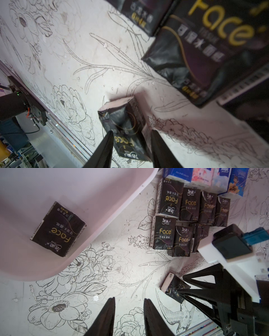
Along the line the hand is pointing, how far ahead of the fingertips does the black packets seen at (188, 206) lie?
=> 15.0 centimeters from the fingertips.
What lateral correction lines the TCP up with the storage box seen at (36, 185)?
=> 14.2 centimeters left to line up with the storage box seen at (36, 185).
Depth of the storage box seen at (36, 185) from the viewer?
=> Looks like 14.3 centimeters.
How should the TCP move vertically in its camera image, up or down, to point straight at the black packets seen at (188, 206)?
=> It's up.
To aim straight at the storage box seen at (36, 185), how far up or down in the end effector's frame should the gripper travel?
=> Just 10.6 centimeters up.
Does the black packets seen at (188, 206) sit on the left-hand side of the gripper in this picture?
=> No
